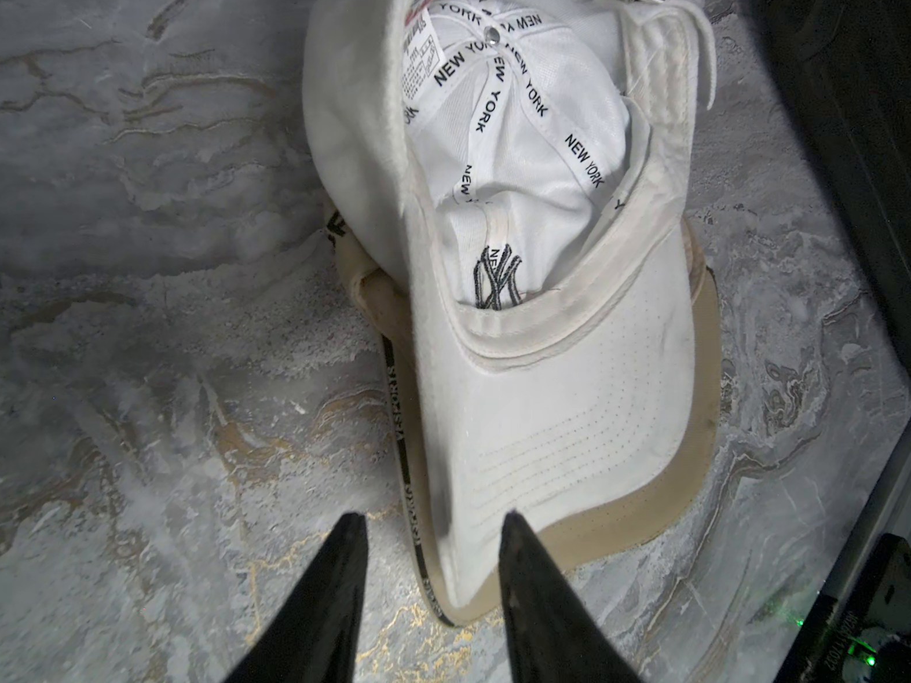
Operator: How far should I advance the hand so its fingertips are level with the white fabric baseball cap at column 498, row 109?
Robot: 13.3 cm
Operator: Does the white fabric baseball cap at column 498, row 109 sit on the left-hand side of the gripper in this picture?
Robot: No
